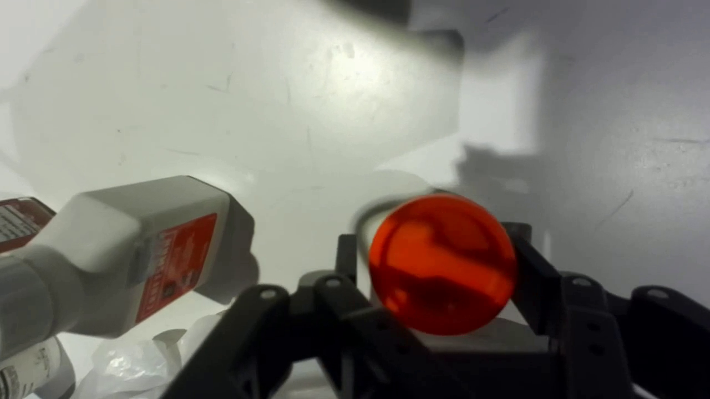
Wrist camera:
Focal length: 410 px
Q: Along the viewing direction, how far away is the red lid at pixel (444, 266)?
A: Approximately 0.144 metres.
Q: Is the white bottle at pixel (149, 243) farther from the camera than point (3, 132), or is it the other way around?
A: Point (3, 132).
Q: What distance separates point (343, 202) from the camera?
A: Approximately 0.203 metres.
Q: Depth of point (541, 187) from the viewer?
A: Approximately 0.181 metres.
